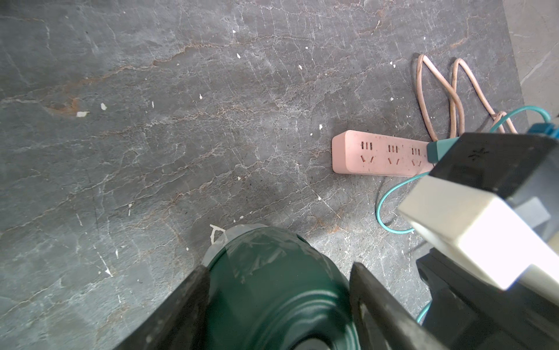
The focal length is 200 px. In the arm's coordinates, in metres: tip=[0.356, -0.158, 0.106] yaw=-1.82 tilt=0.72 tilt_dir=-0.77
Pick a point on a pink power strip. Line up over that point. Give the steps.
Pink power strip: pixel (377, 155)
Going straight down, the gripper lands at: (278, 278)
Gap right in the image ≈ 0.152 m
Gap up in the image ≈ 0.081 m
Image right, in the arm's axes = (cos(yaw), sin(yaw)) = (cos(-1.82), sin(-1.82)) = (-0.247, -0.969)
Image up, in the arm's axes = (-sin(yaw), cos(yaw)) = (0.969, -0.247)
Move = gap right * image right + gap up * image up = 0.152 * (-0.247, -0.969) + 0.081 * (0.969, -0.247) = (0.041, -0.167) m
Goal = tip + move = (0.356, -0.158) + (0.041, -0.167) = (0.397, -0.325) m
Distance to move = sqrt(0.041^2 + (-0.167)^2) = 0.172 m
Lined up before the move (within 0.02 m)? 0.172 >= 0.02, so no
